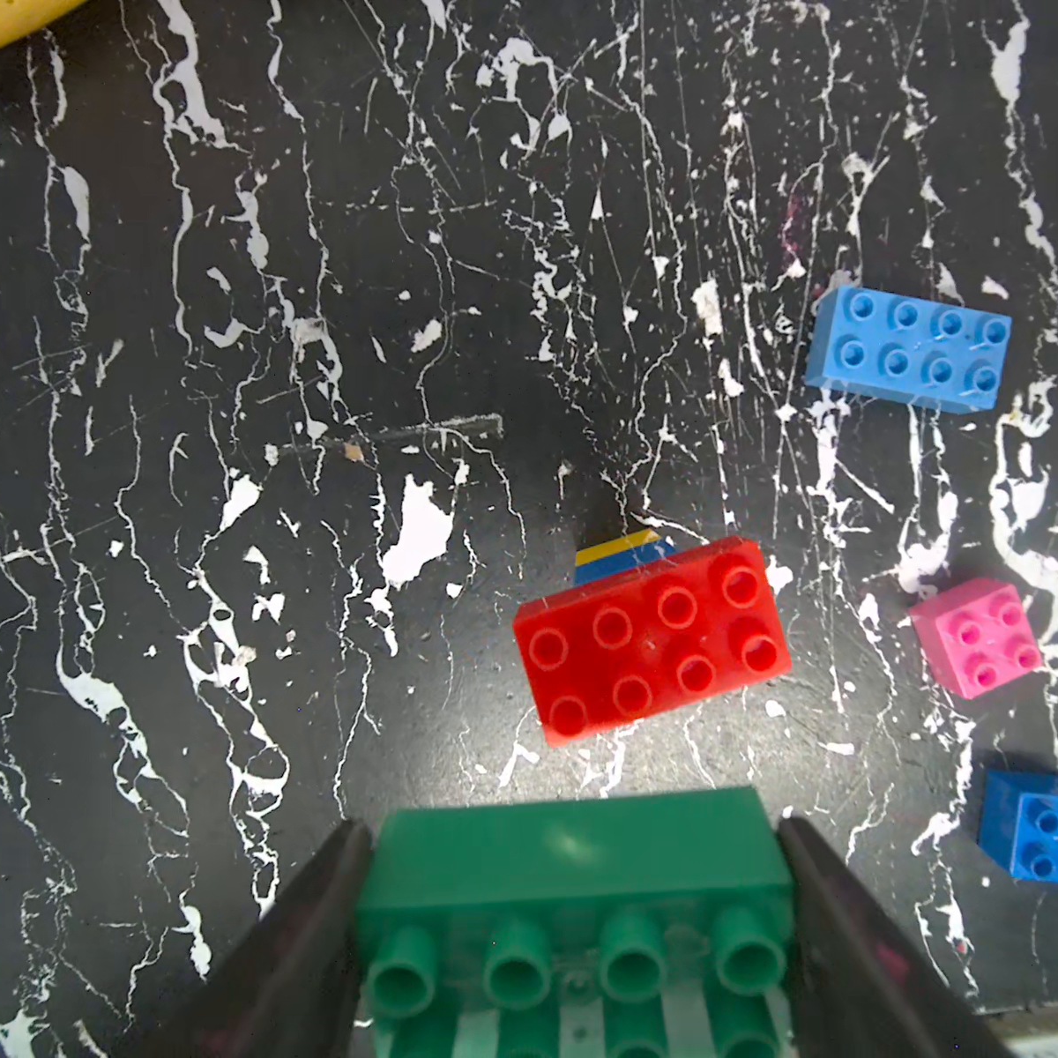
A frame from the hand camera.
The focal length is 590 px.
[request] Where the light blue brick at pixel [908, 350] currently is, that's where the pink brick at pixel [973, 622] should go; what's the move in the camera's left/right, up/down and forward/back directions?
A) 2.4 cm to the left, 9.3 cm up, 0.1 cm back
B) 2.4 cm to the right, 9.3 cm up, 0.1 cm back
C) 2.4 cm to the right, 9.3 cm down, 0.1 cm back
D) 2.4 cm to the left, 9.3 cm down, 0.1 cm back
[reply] A
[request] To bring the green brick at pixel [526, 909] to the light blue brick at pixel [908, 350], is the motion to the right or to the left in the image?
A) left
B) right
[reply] B
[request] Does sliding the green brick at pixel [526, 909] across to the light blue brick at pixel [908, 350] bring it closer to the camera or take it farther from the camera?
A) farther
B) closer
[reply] A
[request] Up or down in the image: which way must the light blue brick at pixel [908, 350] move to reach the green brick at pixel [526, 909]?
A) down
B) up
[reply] A
